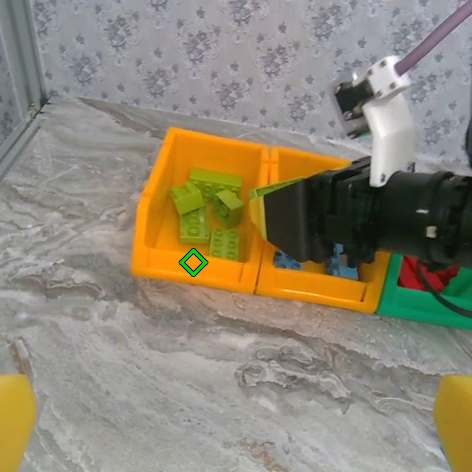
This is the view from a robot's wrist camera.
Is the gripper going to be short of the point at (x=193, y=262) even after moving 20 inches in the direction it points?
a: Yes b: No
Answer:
b
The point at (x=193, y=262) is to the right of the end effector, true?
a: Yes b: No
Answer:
b
